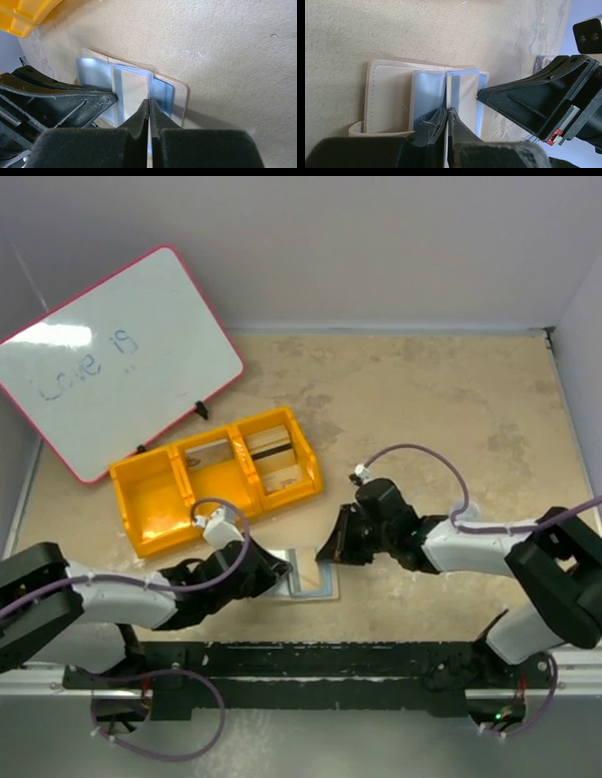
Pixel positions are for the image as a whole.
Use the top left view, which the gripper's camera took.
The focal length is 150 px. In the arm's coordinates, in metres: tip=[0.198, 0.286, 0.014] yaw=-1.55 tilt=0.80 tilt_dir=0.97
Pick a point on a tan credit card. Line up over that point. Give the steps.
Tan credit card: at (132, 92)
Where the gripper would land: (156, 97)
Offset right in the picture ≈ -0.029 m
Offset up in the picture ≈ -0.001 m
Picture right, in the arm's axes = (cos(yaw), sin(yaw)) = (cos(-1.55), sin(-1.55)) = (0.021, -1.000)
Picture up, in the arm's axes = (-sin(yaw), cos(yaw)) = (1.000, 0.021)
Move = offset right * picture right + offset up * picture up = -0.029 * (0.021, -1.000) + (-0.001) * (1.000, 0.021) = (-0.002, 0.029) m
Target = tip + move = (0.198, 0.286) + (-0.002, 0.029) = (0.196, 0.315) m
Length of the move = sqrt((-0.002)^2 + 0.029^2) = 0.029 m
Lined up already (within 0.02 m)? 0.029 >= 0.02, so no
